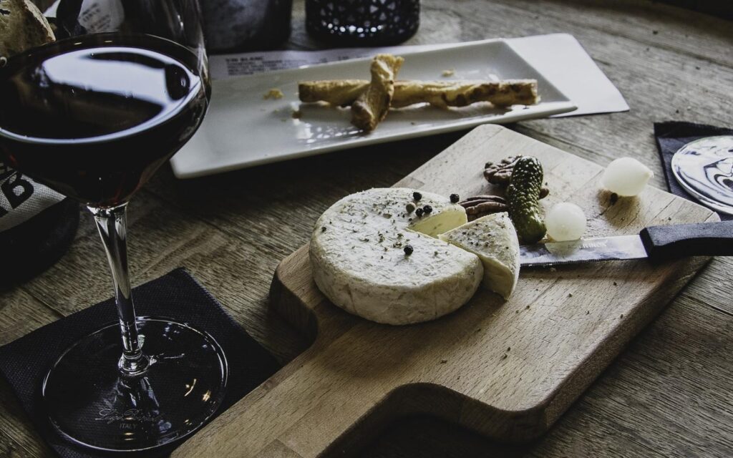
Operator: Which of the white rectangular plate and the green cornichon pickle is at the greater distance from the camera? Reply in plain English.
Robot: The white rectangular plate is deeper.
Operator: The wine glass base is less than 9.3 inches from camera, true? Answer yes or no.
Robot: no
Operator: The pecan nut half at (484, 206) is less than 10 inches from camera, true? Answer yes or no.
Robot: no
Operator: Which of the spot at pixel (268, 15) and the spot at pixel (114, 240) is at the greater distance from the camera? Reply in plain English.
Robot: Probably the spot at pixel (268, 15).
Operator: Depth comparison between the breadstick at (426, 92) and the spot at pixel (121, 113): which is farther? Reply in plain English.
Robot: The breadstick at (426, 92), I'd say.
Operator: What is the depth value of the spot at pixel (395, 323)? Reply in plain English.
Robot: About 22 inches.
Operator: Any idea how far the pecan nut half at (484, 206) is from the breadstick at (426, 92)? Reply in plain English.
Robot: 6 inches
